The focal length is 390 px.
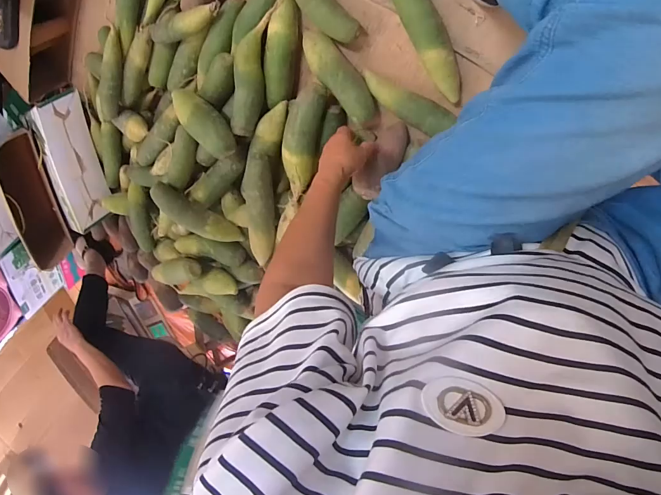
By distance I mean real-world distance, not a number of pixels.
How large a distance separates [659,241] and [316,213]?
0.375m

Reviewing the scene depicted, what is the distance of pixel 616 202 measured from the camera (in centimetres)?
34.8

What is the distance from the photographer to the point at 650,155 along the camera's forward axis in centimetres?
15.3

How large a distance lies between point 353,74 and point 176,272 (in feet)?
1.801

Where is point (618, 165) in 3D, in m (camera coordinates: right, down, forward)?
(0.156, -0.042, 0.168)

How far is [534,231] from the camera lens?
269 mm

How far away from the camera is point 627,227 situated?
328 millimetres

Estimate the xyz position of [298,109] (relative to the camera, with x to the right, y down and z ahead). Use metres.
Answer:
(-0.061, -0.226, 0.625)

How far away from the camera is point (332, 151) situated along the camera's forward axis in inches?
21.97

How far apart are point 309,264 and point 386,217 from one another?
0.095m

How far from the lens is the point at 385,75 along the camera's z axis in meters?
0.615

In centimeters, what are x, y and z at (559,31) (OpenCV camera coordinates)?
(12.4, -12.2, 16.6)

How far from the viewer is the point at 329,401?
7.35 inches

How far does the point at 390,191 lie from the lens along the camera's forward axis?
0.374 metres

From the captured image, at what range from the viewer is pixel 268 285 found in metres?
0.380
